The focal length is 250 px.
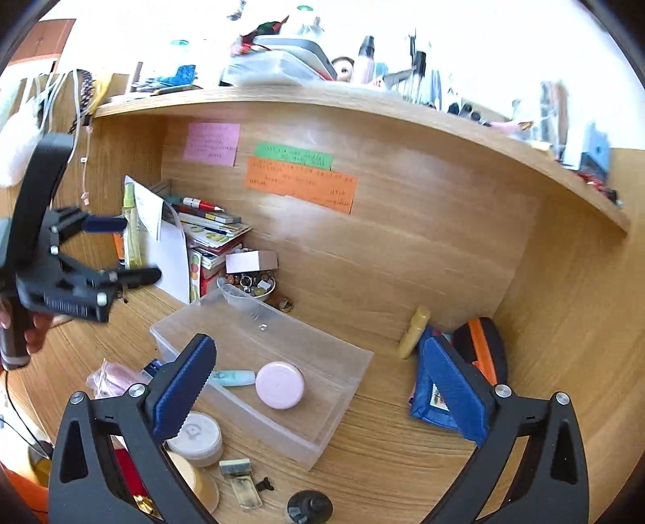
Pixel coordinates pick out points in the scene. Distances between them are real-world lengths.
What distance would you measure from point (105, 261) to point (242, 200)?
1.151 ft

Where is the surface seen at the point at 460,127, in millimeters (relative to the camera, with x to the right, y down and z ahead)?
(101, -100, 135)

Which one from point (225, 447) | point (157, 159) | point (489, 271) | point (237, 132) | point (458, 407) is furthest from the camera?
point (157, 159)

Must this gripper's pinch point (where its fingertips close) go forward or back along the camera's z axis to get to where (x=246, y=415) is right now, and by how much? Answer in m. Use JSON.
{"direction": "forward", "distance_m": 0.090}

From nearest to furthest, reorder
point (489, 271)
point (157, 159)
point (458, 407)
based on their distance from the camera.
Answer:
point (458, 407) → point (489, 271) → point (157, 159)

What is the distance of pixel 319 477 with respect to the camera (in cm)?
21.0

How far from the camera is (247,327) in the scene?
41.0 centimetres

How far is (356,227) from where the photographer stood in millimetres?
412

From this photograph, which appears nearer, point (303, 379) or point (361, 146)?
point (303, 379)

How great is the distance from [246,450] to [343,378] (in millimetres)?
179

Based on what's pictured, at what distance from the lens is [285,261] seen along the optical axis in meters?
0.477

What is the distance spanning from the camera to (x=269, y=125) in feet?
1.262

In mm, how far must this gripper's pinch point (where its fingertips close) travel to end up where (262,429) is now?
167

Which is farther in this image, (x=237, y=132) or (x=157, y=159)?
(x=157, y=159)

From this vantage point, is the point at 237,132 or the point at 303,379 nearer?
the point at 303,379

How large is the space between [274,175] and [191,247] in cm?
19.3

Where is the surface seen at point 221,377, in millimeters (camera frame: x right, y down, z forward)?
(-130, 147, 295)

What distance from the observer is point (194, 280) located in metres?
0.413

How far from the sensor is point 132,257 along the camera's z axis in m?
0.397

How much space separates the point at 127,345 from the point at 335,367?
1.098 feet

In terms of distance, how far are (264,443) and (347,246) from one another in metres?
0.331

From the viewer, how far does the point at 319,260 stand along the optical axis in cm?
45.5

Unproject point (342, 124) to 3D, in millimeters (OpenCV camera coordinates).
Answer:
(38, -228, 348)

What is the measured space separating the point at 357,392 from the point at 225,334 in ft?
0.767

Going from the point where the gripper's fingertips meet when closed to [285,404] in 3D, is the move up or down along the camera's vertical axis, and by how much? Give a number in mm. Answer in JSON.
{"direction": "down", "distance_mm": 127}

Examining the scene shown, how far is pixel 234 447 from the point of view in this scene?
0.734ft

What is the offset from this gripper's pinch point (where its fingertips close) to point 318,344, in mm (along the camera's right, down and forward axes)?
(-1, 73, 218)
